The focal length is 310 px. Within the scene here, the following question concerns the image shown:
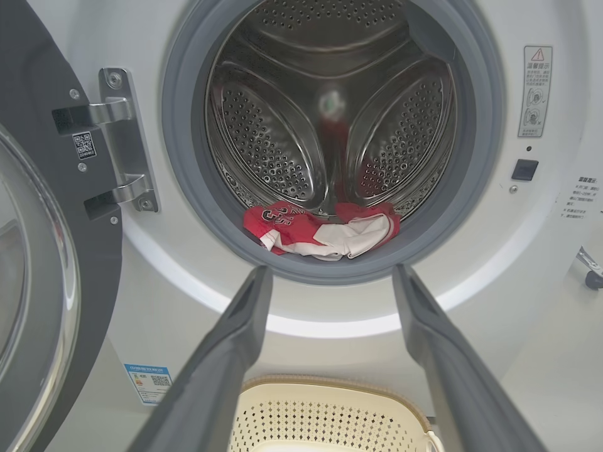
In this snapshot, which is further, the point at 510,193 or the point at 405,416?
the point at 405,416

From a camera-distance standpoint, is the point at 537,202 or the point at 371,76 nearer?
the point at 537,202

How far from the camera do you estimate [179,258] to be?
1.132ft

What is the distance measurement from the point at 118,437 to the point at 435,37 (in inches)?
25.00

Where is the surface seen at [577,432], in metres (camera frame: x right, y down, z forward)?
(0.554, 0.415, 0.532)

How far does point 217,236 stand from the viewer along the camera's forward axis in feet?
1.099

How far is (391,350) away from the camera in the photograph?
14.80 inches

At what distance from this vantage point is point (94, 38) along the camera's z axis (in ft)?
0.761

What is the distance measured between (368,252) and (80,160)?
27.3cm

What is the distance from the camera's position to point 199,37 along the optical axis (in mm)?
230

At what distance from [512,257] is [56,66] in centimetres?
40.3

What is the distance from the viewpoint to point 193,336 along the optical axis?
1.233 feet

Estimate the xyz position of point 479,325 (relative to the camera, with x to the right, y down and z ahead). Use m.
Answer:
(0.215, 0.120, 0.348)

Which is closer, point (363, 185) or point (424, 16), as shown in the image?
point (424, 16)

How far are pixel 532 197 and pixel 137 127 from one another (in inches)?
14.20

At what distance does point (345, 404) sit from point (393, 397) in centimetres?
6.5

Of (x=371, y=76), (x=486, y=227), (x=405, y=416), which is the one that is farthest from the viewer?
(x=371, y=76)

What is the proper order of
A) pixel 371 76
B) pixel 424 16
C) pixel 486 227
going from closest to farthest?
pixel 424 16
pixel 486 227
pixel 371 76

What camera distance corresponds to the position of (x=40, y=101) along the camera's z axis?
0.188 meters

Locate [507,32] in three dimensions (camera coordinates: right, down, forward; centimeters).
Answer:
(14.7, -13.9, 20.9)

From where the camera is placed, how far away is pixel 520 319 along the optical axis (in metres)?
0.338

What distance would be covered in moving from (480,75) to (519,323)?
292 millimetres

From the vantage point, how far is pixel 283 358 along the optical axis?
0.393 meters
